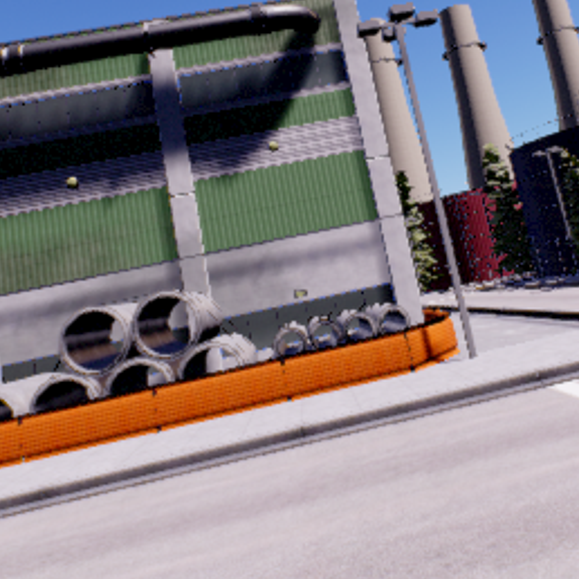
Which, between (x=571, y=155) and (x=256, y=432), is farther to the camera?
(x=571, y=155)

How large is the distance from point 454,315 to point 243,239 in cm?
2117

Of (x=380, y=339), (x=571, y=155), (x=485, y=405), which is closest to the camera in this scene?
(x=485, y=405)

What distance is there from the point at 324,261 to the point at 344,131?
5402 millimetres

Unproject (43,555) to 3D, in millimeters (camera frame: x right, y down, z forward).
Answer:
(-3383, 3559, 11727)

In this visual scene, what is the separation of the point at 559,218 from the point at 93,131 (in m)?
45.4

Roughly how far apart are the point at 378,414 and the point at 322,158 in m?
15.8

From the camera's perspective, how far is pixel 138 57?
29345 mm

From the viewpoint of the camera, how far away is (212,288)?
95.8ft

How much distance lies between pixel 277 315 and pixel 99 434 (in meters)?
10.5

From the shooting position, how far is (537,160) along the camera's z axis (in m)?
62.5

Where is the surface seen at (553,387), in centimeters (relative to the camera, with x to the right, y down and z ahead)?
(535, 188, 1474)

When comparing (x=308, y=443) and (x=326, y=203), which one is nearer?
(x=308, y=443)

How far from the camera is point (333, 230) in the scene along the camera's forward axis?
29104 mm

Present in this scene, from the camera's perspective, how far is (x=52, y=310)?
96.2 ft

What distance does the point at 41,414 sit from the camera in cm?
2004

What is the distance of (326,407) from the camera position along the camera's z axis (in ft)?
56.8

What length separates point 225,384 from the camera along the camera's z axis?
65.1 ft

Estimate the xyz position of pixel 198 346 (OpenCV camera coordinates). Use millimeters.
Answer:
(-2612, 1479, 22841)

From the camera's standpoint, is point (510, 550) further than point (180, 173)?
No

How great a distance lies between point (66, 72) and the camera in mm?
29404

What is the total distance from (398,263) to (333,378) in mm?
10146

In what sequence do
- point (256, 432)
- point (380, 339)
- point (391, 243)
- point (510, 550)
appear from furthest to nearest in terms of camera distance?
1. point (391, 243)
2. point (380, 339)
3. point (256, 432)
4. point (510, 550)
